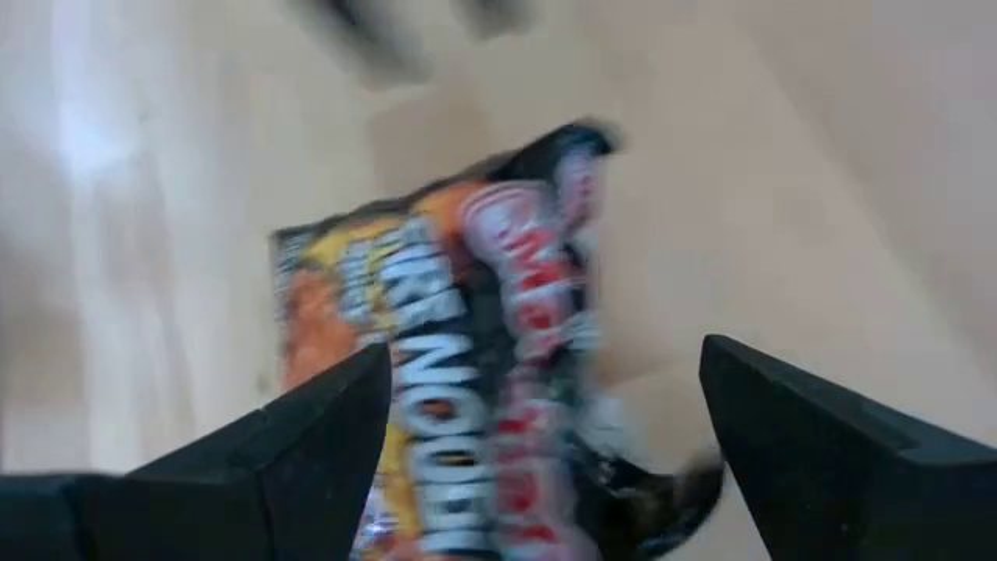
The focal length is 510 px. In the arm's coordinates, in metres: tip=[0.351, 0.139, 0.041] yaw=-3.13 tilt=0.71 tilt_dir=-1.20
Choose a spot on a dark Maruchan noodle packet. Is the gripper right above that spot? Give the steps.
Dark Maruchan noodle packet: pixel (441, 273)
Where the gripper would land: (548, 368)
Error right in the picture ~ -0.022 m
Error up in the picture ~ 0.021 m
Picture right, in the arm's axes = (cos(yaw), sin(yaw)) = (cos(-3.13), sin(-3.13)) = (-1.000, -0.012)
Picture up, in the arm's axes = (-sin(yaw), cos(yaw)) = (0.012, -1.000)
Move = error right * picture right + error up * picture up = -0.022 * (-1.000, -0.012) + 0.021 * (0.012, -1.000) = (0.022, -0.021) m
Target = tip + move = (0.351, 0.139) + (0.022, -0.021) = (0.373, 0.118) m
Length of the move = sqrt(0.022**2 + (-0.021)**2) = 0.030 m
Lined up (within 0.02 m)? 0.030 >= 0.02, so no
